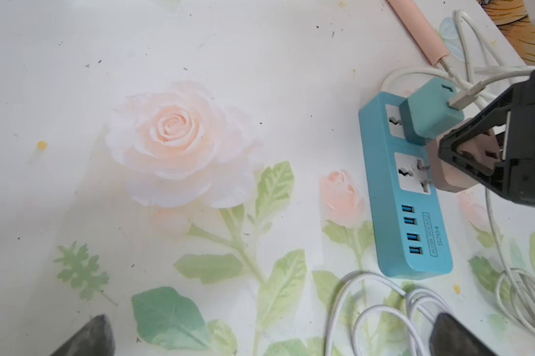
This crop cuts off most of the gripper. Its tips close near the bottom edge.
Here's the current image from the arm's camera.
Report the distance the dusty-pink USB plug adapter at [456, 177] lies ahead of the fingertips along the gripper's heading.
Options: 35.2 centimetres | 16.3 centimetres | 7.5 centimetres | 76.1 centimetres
16.3 centimetres
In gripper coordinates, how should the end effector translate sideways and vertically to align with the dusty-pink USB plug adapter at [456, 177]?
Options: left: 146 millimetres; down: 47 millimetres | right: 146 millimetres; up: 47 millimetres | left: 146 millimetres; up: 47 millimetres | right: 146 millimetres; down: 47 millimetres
right: 146 millimetres; down: 47 millimetres
